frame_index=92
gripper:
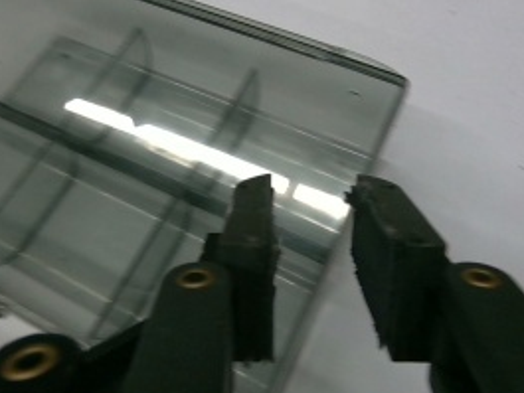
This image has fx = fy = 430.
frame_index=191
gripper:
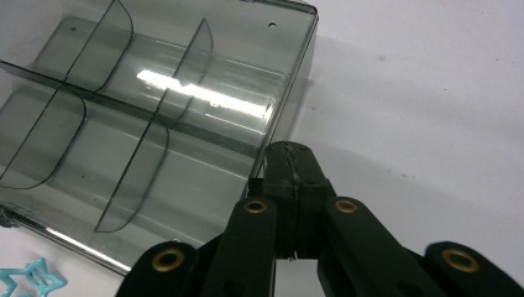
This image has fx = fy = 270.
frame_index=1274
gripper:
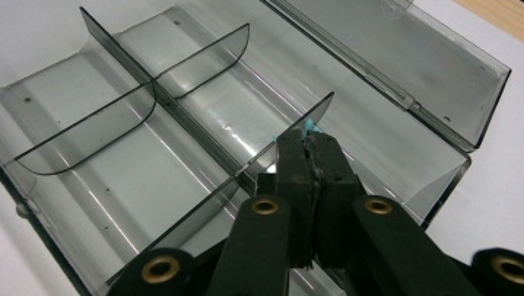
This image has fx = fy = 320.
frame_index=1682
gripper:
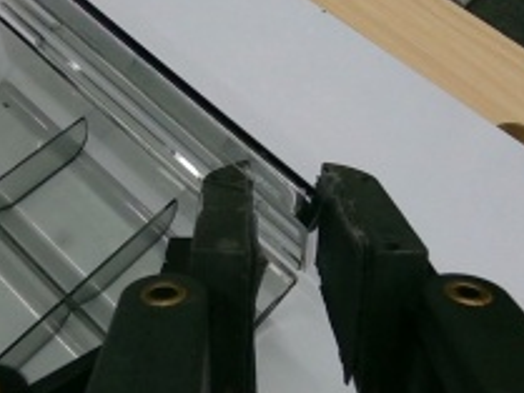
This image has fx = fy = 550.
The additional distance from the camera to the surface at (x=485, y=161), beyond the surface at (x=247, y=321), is twenty-two centimetres.
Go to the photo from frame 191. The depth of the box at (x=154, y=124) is sixteen centimetres.
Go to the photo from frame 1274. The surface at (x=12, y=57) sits fifteen centimetres from the camera.
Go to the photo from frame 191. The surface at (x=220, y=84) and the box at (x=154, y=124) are five centimetres apart.
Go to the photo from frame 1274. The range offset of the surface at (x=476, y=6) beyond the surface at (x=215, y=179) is twelve centimetres.
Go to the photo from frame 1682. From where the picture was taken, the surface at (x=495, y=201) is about twenty-nine centimetres away.
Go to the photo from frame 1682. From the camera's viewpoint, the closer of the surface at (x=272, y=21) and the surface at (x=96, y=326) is the surface at (x=96, y=326).
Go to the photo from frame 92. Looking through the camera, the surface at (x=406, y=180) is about eighteen centimetres away.
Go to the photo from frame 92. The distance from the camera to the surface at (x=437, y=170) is nineteen centimetres.
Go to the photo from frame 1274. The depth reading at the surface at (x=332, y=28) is twenty-one centimetres.
